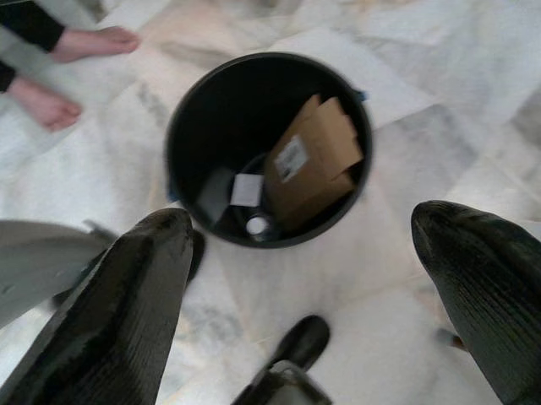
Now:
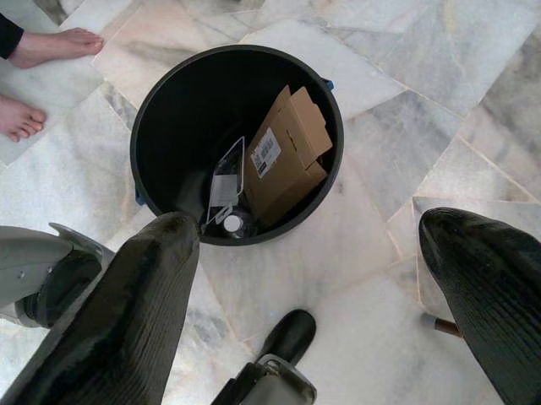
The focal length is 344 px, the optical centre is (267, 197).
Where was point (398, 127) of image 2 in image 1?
[425, 140]
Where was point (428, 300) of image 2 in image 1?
[445, 315]
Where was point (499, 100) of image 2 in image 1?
[530, 118]
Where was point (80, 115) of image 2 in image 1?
[113, 110]
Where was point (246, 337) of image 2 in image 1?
[260, 338]
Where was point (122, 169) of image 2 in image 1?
[150, 165]
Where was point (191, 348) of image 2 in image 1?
[205, 345]
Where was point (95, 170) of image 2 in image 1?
[123, 164]
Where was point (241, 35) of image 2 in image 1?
[273, 40]
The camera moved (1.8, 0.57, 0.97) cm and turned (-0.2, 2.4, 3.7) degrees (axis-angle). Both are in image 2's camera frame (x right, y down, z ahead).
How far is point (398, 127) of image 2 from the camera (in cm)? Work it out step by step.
In image 1: (425, 140)
Lens distortion: small
Without the rotation = (425, 140) rotated by (0.2, -2.4, -3.7) degrees = (404, 130)
Shift in x = 404 - 398 = 6 px, too small to triangulate
Depth by eye ~ 76.1 cm
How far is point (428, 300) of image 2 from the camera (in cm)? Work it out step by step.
In image 1: (445, 315)
Lens distortion: small
Without the rotation = (445, 315) rotated by (0.2, -2.4, -3.7) degrees = (434, 300)
Shift in x = 434 - 428 = 6 px, too small to triangulate
Depth by eye ~ 67.1 cm
